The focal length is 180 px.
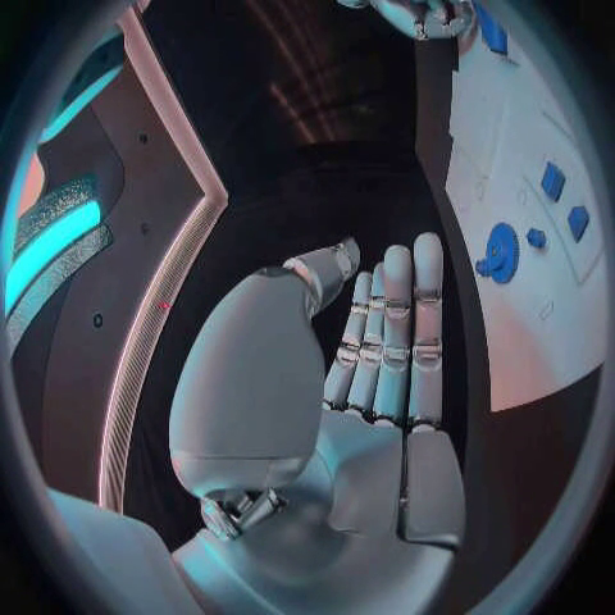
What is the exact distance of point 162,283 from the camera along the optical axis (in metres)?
1.133

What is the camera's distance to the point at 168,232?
48.60 inches

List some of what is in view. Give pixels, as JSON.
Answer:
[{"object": "black table", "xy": [322, 191]}, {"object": "task board", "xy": [513, 142]}]

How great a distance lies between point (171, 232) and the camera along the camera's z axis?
1.257 meters

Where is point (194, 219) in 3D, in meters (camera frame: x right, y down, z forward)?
(-1.125, -0.693, 1.394)

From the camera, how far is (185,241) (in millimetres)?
1311

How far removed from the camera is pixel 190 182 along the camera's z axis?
1371 millimetres

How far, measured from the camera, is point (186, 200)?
1.360 m

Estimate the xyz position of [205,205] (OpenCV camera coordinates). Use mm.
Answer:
(-1076, -853, 1495)

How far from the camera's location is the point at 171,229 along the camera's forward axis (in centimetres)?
125.4

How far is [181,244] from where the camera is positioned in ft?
4.209
